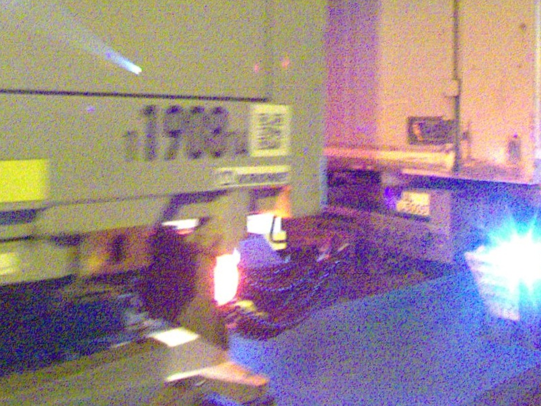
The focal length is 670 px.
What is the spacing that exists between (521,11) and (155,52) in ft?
7.61

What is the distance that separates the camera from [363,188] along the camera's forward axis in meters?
4.28

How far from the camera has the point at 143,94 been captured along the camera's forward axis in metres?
1.69

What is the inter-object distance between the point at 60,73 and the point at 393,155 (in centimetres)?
268

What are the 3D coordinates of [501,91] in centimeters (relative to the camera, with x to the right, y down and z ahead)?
(119, -55, 344)

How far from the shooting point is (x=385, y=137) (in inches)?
158

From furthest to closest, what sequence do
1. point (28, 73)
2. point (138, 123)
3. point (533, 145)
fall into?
point (533, 145) > point (138, 123) > point (28, 73)

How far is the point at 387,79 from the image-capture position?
156 inches

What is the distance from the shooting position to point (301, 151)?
4.50 meters

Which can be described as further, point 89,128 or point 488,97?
point 488,97

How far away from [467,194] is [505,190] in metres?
0.22

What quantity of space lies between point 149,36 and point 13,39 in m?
0.38

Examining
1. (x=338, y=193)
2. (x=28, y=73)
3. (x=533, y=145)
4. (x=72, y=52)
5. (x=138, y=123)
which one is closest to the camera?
(x=28, y=73)

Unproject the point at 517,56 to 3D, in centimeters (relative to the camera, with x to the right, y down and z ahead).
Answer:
(123, -71, 332)

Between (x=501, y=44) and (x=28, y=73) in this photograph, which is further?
(x=501, y=44)

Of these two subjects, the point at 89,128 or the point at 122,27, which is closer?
the point at 89,128

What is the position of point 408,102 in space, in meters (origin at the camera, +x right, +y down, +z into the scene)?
(0.80, -0.57, 3.85)

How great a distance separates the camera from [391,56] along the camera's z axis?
3919 millimetres

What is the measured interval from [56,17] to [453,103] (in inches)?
103

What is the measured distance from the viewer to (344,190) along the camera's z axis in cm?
415

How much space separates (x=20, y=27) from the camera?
142 cm

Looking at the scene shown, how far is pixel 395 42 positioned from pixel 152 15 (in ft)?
7.78

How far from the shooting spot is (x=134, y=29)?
1.76 meters
